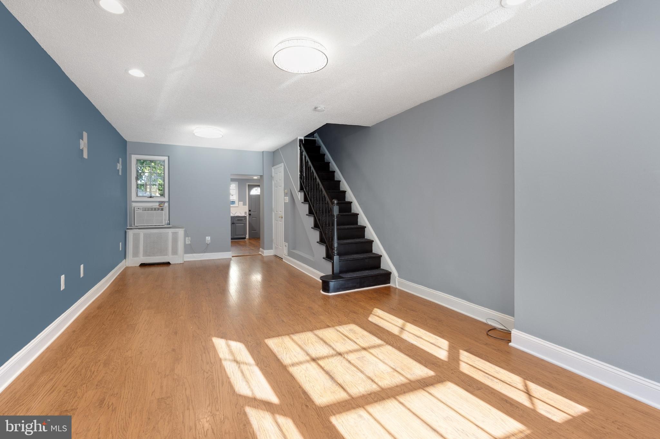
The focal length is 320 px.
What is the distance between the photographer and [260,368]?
7.23 feet

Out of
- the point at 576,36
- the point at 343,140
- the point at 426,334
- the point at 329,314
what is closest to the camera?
the point at 576,36

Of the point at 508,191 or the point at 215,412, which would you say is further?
the point at 508,191

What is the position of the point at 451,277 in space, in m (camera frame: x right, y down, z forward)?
(1.34, 0.64, 3.52)

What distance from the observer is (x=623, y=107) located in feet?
6.39

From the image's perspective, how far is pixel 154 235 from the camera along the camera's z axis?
613cm

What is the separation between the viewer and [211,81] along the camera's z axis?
3.14 metres

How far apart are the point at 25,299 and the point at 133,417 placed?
134 cm

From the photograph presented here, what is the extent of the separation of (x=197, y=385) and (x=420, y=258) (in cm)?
284

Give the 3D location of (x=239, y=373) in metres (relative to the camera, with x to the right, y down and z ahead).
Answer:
(-0.61, 1.03, 2.13)

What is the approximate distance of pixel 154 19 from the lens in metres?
2.10

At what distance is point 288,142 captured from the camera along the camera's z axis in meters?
6.31

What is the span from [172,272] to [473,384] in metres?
5.04

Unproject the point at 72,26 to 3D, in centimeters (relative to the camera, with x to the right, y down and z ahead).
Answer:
(-178, -134, 220)

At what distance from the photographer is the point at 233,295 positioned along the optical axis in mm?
4043

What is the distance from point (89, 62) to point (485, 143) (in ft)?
12.1

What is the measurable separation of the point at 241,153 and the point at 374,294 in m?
4.75

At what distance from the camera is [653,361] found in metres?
1.81

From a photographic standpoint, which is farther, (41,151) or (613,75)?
(41,151)

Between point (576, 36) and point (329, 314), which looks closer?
point (576, 36)

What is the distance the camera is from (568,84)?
87.4 inches

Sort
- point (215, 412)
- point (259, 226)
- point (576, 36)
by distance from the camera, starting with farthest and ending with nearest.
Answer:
point (259, 226) → point (576, 36) → point (215, 412)

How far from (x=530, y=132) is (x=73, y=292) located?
14.5ft
